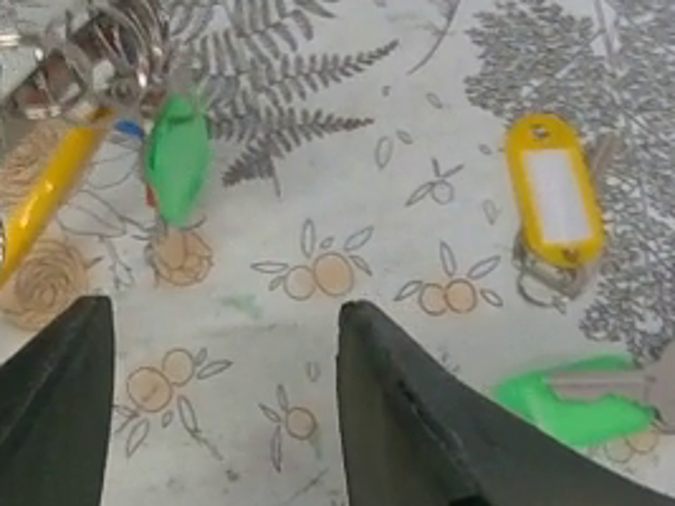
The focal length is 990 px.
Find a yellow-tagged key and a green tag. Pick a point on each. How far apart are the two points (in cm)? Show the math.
Yellow-tagged key: at (554, 191), depth ≈ 28.7 cm
Green tag: at (178, 145), depth ≈ 26.8 cm
Offset in the image plane ≈ 10.9 cm
Depth offset = 28.7 - 26.8 = 1.9 cm
Straight-line distance = sqrt(offset in the image plane^2 + depth offset^2) = sqrt(10.9^2 + 1.9^2) = 11.1 cm
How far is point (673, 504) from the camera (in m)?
0.080
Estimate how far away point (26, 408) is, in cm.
9.8
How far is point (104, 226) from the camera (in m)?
0.284
